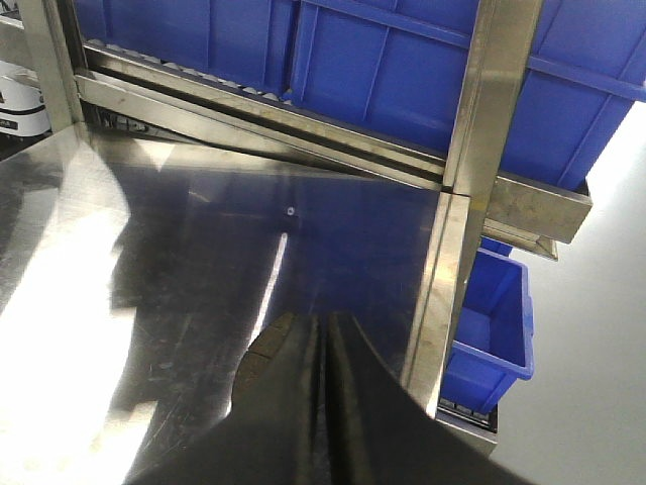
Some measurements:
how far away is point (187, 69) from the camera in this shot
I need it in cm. 84.0 centimeters.
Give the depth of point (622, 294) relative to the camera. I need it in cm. 170.3 centimeters.
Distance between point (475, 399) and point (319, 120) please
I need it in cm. 76.3 centimeters.
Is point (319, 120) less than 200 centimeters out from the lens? Yes.
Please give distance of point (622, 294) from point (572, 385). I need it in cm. 49.4 centimeters.
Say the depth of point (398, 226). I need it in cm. 59.7 centimeters.
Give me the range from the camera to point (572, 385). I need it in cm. 139.0 centimeters.
